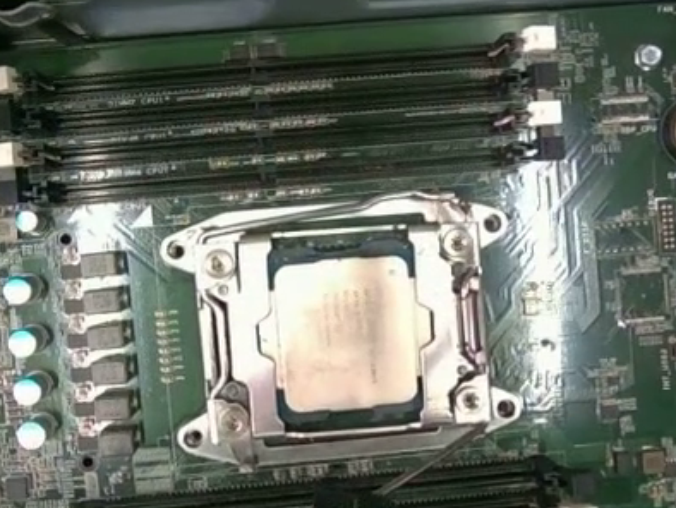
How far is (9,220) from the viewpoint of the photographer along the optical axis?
197 millimetres

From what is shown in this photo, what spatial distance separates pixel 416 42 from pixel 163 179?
85 millimetres

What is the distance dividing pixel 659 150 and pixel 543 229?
0.145ft

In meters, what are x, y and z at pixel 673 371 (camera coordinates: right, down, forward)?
(0.105, 0.037, 0.215)

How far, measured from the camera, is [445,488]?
0.206m

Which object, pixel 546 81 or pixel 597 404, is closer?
pixel 546 81

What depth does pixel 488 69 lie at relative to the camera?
0.205m

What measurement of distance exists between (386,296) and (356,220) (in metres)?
0.024

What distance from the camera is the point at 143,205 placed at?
7.88 inches

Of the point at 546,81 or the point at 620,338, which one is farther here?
the point at 620,338

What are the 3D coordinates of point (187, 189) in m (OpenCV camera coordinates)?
(-0.044, -0.019, 0.200)

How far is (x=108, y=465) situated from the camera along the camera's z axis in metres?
0.201

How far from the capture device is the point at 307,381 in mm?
197

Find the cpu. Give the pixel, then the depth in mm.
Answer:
[340, 335], 198 mm

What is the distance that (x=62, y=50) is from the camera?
197mm

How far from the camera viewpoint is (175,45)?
200mm
